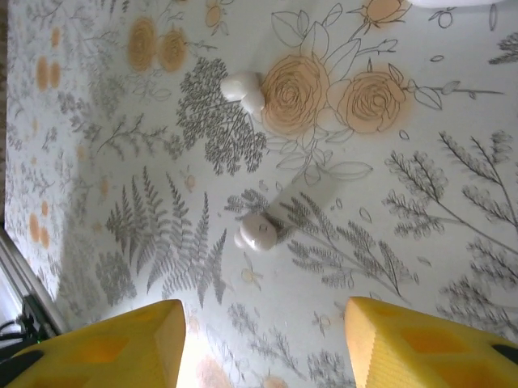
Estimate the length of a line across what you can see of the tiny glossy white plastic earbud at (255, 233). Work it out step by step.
Actual size ≈ 1.9 cm
Edge pixels: (255, 214), (255, 250)
Apparent size = 250 - 214 = 36 px
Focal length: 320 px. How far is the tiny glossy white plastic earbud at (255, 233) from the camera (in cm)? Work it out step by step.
Depth = focal length × actual size / apparent size = 320 × 1.9 / 36 = 16.9 cm
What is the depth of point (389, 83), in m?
0.129
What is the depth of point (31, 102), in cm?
40.2
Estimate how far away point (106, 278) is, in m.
0.302
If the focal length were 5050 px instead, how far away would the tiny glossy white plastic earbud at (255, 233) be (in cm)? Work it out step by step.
Depth = focal length × actual size / apparent size = 5050 × 1.9 / 36 = 266.5 cm
